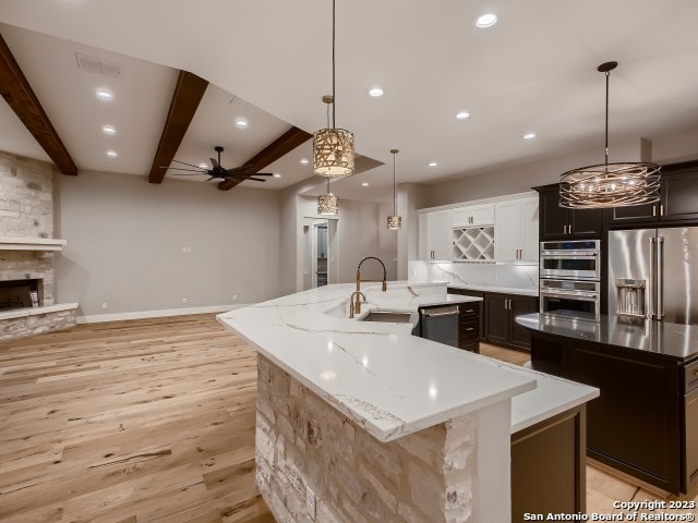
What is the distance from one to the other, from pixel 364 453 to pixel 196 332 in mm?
5812

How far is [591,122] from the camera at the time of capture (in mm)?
3939

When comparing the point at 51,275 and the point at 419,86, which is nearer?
the point at 419,86

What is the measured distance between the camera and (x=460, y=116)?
3801 mm

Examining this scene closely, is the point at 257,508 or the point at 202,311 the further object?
the point at 202,311

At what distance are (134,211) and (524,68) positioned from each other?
779cm

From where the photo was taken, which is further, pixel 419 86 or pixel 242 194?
pixel 242 194

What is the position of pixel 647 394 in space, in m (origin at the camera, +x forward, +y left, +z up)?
(2.12, -1.81, -0.81)

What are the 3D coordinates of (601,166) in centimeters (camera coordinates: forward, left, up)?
(235, -170, 64)

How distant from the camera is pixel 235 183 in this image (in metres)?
7.89

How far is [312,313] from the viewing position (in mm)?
2256

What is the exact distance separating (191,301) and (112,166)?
3293 millimetres

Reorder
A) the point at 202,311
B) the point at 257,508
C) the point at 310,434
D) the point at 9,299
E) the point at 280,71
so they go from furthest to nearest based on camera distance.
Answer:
the point at 202,311, the point at 9,299, the point at 280,71, the point at 257,508, the point at 310,434

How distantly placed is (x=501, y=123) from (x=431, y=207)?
3.24m

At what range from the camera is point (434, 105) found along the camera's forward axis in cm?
354

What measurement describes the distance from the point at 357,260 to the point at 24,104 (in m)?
7.52

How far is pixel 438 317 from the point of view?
3.96 m

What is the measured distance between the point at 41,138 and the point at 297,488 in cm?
589

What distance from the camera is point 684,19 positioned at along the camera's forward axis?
2244 mm

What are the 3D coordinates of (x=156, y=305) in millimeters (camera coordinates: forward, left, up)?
(7887, 4341, -996)

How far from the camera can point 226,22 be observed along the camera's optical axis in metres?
2.29

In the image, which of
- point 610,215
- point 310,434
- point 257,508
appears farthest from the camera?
point 610,215

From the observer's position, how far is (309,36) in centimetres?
242
